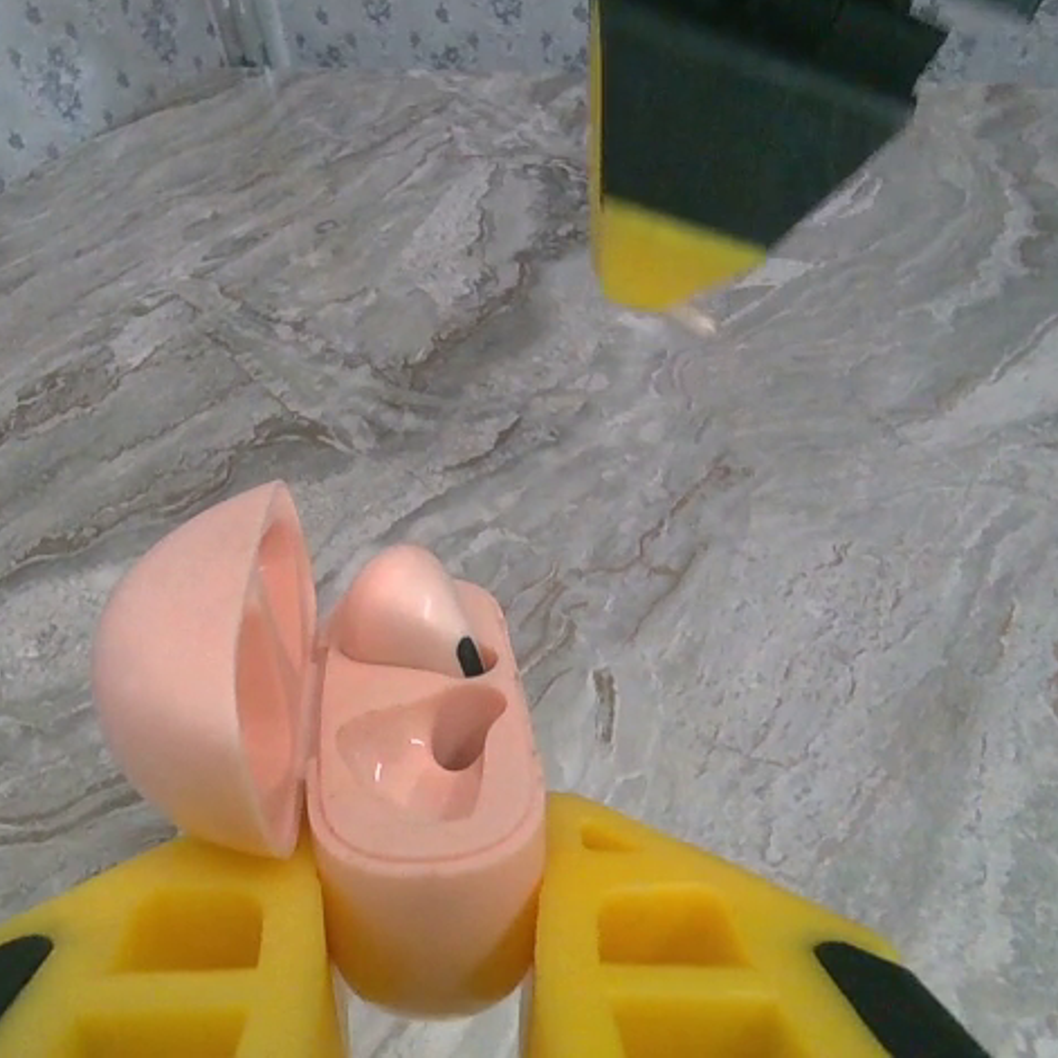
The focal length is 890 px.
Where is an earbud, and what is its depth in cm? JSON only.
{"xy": [398, 614], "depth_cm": 8.9}
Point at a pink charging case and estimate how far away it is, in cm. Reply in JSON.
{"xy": [239, 710], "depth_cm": 6.4}
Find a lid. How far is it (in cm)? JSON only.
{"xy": [210, 621], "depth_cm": 7.1}
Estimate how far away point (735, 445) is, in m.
0.312
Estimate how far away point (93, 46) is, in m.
0.660
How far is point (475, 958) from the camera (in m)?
0.070
